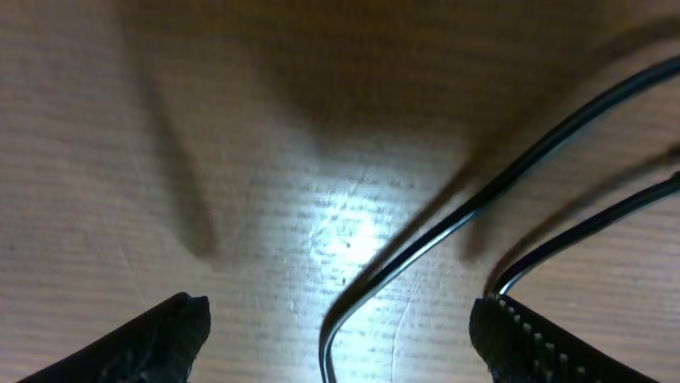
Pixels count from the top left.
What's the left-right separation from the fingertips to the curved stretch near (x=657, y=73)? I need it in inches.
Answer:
right: 2.9 in
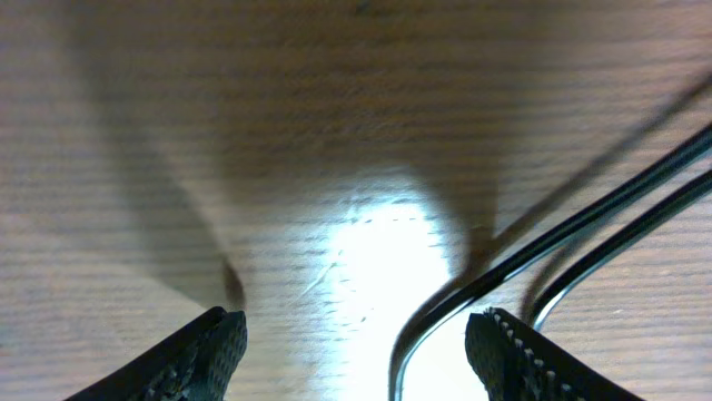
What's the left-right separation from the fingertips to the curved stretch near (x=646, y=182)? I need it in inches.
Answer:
right: 2.7 in
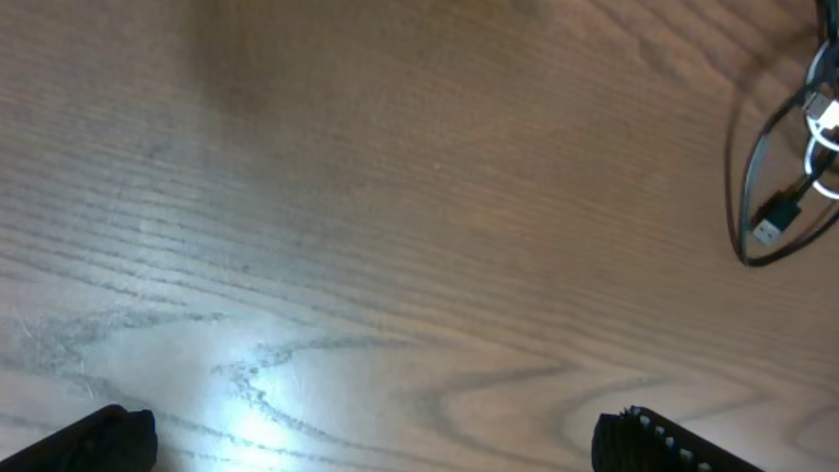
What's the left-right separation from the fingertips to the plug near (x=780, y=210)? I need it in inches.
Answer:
right: 10.4 in
